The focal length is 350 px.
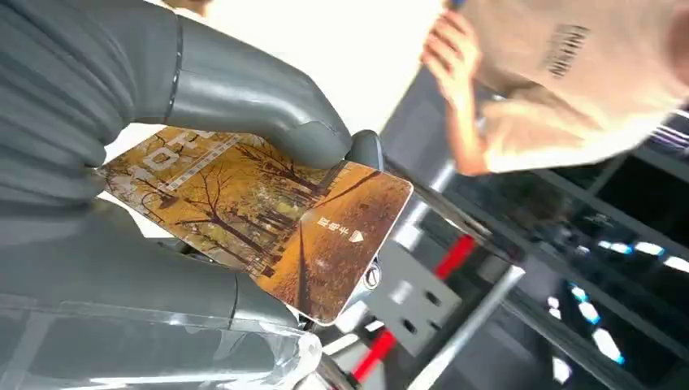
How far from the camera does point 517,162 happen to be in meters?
0.67

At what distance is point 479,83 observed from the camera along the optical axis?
0.73m

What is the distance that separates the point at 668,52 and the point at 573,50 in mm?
125

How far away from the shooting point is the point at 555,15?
2.013 ft

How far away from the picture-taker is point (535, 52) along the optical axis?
631 millimetres

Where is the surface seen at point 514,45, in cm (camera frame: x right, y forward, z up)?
(31.6, 65.0, 28.4)

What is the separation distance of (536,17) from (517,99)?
0.480 ft

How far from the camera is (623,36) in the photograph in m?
0.57

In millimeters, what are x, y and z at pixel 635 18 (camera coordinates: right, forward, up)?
(467, 560, 289)

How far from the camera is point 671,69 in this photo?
538mm

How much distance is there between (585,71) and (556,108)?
0.233 ft

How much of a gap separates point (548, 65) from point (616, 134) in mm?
164

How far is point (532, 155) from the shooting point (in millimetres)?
652

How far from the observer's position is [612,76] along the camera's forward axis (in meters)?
0.57
